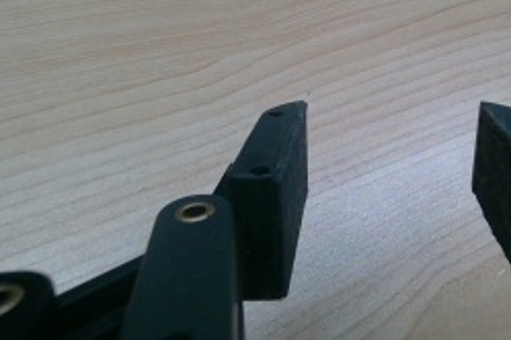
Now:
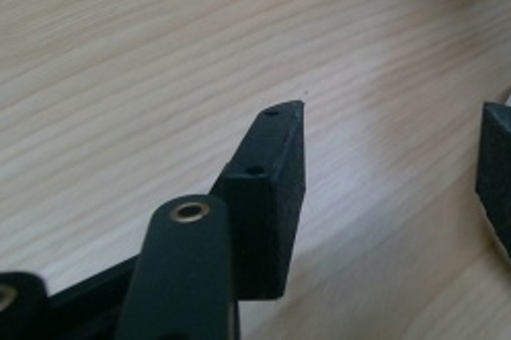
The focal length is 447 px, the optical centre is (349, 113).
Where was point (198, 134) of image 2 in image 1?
[416, 115]
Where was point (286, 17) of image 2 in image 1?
[469, 35]
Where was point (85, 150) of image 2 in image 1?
[334, 114]
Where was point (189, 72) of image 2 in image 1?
[401, 68]
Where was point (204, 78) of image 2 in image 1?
[413, 74]
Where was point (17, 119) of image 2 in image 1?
[280, 85]
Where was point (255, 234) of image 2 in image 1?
on the gripper
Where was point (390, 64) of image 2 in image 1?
out of view
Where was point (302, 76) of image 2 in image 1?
[489, 83]
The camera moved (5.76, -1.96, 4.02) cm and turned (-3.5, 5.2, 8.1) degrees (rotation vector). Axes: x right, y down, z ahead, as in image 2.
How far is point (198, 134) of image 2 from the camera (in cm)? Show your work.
Same point in image 1: (416, 115)
Lens distortion: small
With the camera's turn undone = (416, 115) rotated by (3.5, -5.2, -8.1) degrees = (373, 81)
Parallax in x = 373 − 198 = 175 px
Pixels from centre = 373 − 349 = 24 px
Depth = (focal length × move right − pixels from centre × move ahead) ÷ parallax = (447 × 5.76 − 24 × 4.02) ÷ 175 = (2574.72 − 96.48) ÷ 175 = 2478.24 ÷ 175 = 14.2 cm
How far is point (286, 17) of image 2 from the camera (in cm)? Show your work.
Same point in image 1: (469, 35)
Lens distortion: small
With the camera's turn undone = (469, 35) rotated by (3.5, -5.2, -8.1) degrees = (414, -5)
Parallax in x = 414 − 286 = 128 px
Pixels from centre = 414 − 349 = 65 px
Depth = (focal length × move right − pixels from centre × move ahead) ÷ parallax = (447 × 5.76 − 65 × 4.02) ÷ 128 = (2574.72 − 261.3) ÷ 128 = 2313.42 ÷ 128 = 18.1 cm
